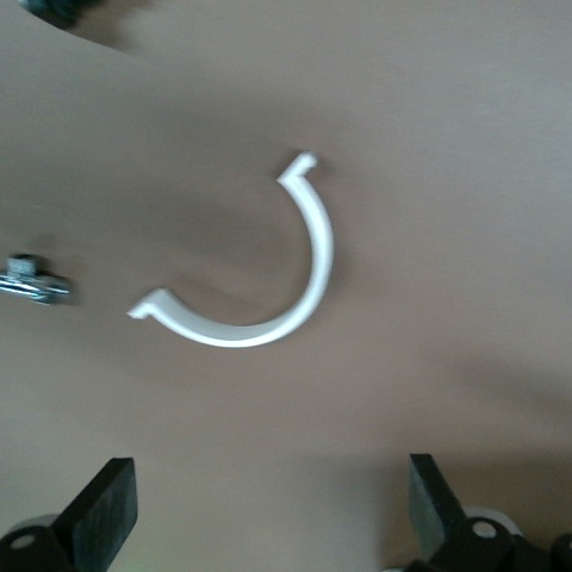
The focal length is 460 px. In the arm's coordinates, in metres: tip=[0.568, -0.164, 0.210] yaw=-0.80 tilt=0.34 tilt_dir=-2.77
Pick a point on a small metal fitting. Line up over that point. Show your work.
Small metal fitting: at (23, 279)
Going straight down, the gripper lands at: (324, 270)
Error right in the picture ≈ -0.255 m
Error up in the picture ≈ -0.016 m
Picture right, in the arm's axes = (cos(yaw), sin(yaw)) = (cos(-0.80), sin(-0.80)) = (0.697, -0.717)
Picture up, in the arm's axes = (-sin(yaw), cos(yaw)) = (0.717, 0.697)
Move = error right · picture right + error up · picture up = -0.255 · (0.697, -0.717) + (-0.016) · (0.717, 0.697) = (-0.189, 0.172) m
Target = tip + move = (0.568, -0.164) + (-0.189, 0.172) = (0.379, 0.008) m
Distance to move = √((-0.189)² + 0.172²) = 0.256 m
Lined up to begin with (within 0.02 m)? 0.256 ≥ 0.02, so no
